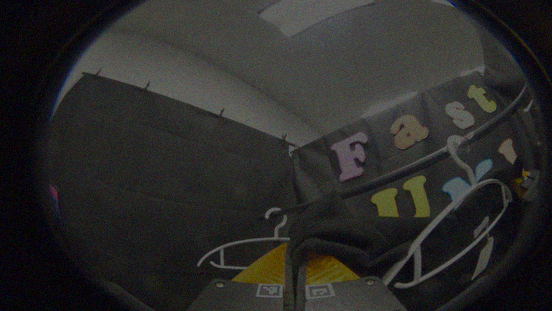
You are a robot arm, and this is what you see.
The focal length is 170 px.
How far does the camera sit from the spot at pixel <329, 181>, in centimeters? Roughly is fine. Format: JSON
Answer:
{"answer_cm": 108}
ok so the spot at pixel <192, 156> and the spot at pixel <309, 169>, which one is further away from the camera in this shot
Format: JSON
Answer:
{"answer": "spot at pixel <309, 169>"}
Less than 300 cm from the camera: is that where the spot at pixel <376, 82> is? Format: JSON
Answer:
{"answer": true}
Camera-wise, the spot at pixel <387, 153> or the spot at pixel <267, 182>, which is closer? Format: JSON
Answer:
{"answer": "spot at pixel <387, 153>"}
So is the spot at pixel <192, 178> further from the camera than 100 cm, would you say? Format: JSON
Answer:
{"answer": false}
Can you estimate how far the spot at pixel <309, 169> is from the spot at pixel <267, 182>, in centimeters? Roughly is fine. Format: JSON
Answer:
{"answer_cm": 36}
